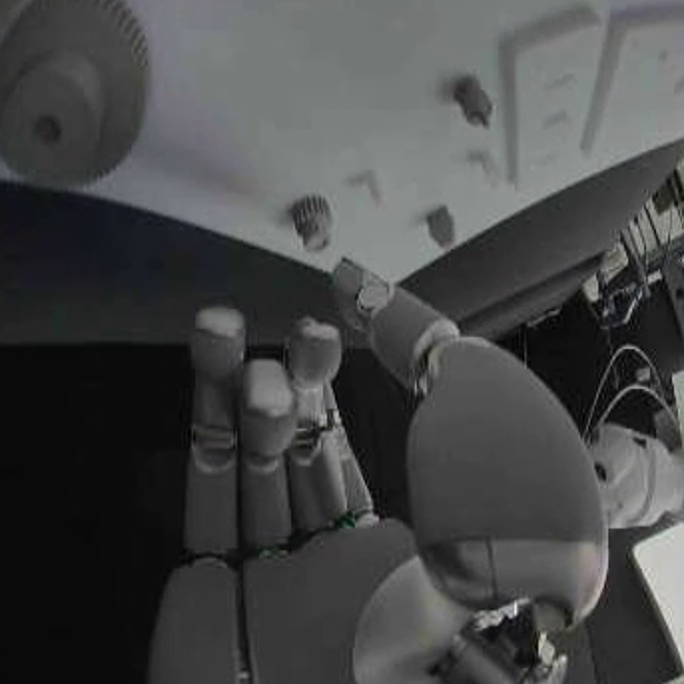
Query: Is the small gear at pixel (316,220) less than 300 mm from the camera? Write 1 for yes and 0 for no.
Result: 1
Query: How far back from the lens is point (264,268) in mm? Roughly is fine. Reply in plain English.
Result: From the viewpoint of this photo, point (264,268) is 195 mm away.
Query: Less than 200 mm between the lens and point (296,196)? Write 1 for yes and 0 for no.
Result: 1
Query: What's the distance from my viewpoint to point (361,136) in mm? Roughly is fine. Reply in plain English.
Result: From where the picture was taken, point (361,136) is about 117 mm away.
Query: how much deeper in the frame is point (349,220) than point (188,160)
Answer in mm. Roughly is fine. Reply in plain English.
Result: Relative to point (188,160), point (349,220) is further back by 76 mm.
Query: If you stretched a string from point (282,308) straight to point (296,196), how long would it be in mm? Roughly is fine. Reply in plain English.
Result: A string stretched from point (282,308) to point (296,196) would measure 135 mm.
